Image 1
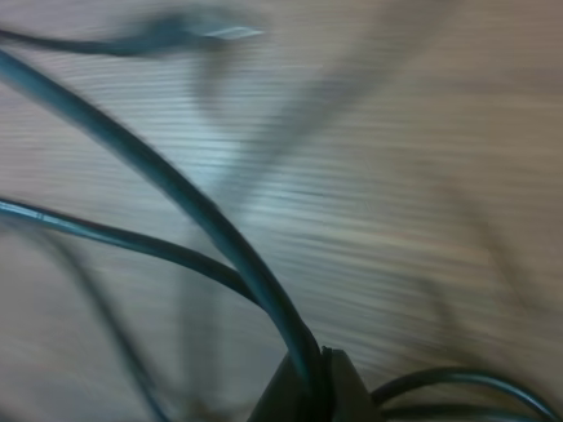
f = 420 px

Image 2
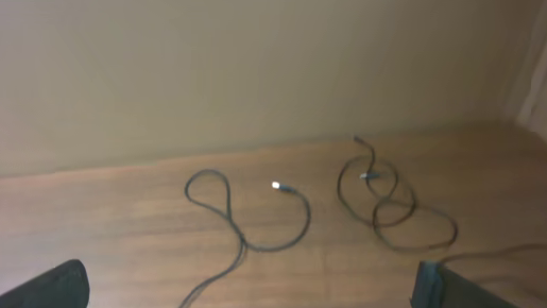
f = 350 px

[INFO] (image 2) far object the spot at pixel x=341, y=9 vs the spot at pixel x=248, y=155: The spot at pixel x=248, y=155.
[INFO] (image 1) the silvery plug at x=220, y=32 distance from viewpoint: 16 centimeters.
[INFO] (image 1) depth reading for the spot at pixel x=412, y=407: 11 centimeters.
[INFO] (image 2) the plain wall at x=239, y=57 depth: 67 centimeters.
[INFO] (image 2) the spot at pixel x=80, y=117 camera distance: 73 centimeters.
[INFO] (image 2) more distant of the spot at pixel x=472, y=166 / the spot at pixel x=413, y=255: The spot at pixel x=472, y=166.
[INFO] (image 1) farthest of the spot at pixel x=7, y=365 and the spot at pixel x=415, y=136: The spot at pixel x=7, y=365.
